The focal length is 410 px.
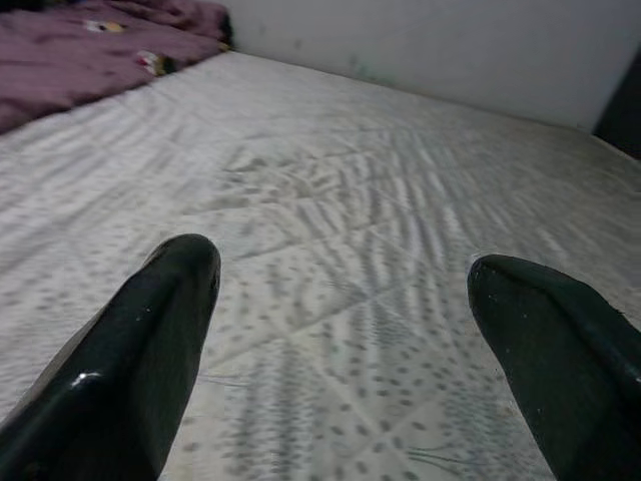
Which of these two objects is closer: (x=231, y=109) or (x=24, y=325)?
(x=24, y=325)

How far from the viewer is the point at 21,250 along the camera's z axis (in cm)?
32.2

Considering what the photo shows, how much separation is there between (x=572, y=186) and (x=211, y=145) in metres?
0.676

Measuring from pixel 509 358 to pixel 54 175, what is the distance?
0.479 m

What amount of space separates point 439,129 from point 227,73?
0.511 metres

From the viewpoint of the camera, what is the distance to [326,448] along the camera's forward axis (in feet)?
0.763

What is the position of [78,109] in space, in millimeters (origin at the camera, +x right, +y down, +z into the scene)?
(-360, -190, 594)

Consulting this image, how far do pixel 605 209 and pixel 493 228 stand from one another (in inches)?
12.72

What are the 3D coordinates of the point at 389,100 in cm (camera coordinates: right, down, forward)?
(17.3, -36.9, 108.3)

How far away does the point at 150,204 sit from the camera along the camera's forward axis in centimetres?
41.7

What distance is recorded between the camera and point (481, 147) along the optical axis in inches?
34.92

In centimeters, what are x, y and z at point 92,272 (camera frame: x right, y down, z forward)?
(-18.1, 2.5, 31.7)

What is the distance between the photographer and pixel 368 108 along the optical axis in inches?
37.47

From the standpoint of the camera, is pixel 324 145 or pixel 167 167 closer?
pixel 167 167

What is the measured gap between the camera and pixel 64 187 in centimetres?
41.1

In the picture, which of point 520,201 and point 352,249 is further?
point 520,201

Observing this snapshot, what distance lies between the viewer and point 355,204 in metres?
0.510

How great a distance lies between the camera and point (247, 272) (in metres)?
0.354

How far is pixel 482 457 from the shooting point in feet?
0.809

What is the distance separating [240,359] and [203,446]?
6.3 centimetres

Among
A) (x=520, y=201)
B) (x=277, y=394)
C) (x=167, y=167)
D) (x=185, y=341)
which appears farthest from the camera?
(x=520, y=201)

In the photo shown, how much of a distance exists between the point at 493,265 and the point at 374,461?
185 mm

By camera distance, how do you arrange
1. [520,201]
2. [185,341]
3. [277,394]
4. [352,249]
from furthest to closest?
[520,201] → [352,249] → [277,394] → [185,341]
